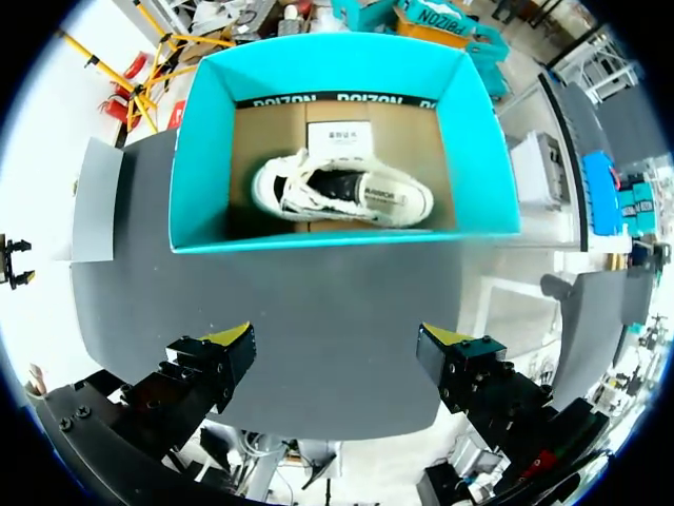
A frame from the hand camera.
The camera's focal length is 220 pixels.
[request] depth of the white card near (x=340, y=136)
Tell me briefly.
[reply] From the lens, the white card near (x=340, y=136) is about 34.2 cm away.
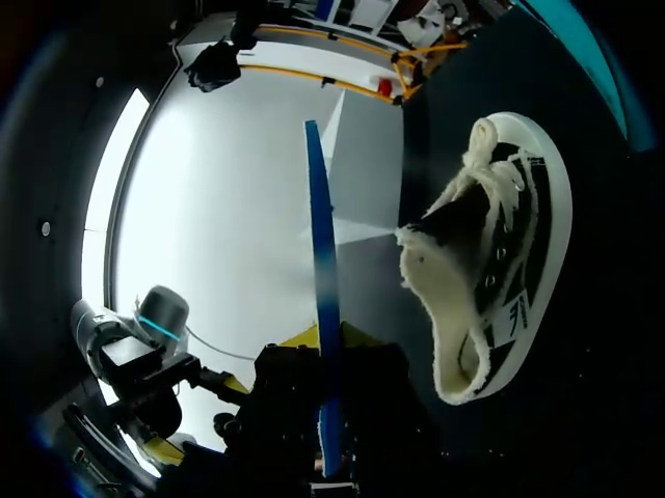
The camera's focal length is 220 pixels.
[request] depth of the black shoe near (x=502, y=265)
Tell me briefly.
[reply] From the lens, the black shoe near (x=502, y=265) is about 9.9 cm away.
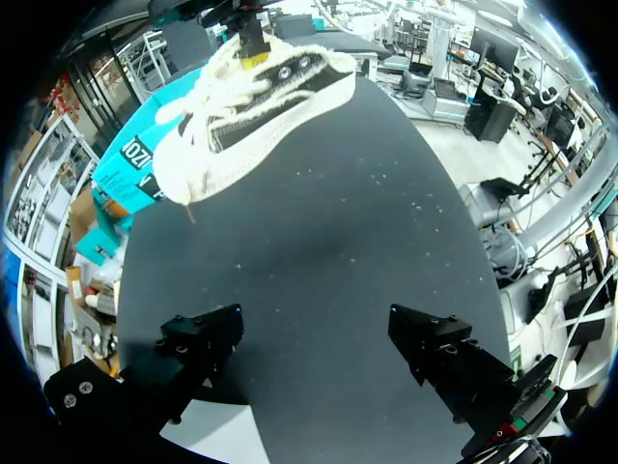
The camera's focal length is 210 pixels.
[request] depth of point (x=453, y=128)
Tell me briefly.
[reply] From the lens, point (x=453, y=128) is about 147.7 cm away.
